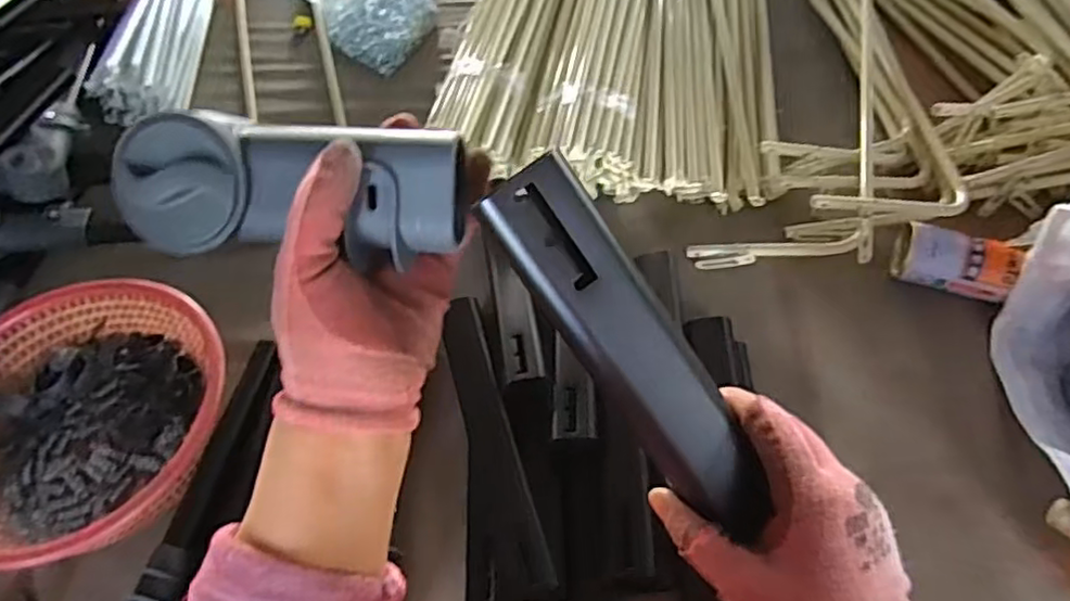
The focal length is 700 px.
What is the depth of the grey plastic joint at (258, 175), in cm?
34.3
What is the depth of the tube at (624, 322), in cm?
33.7
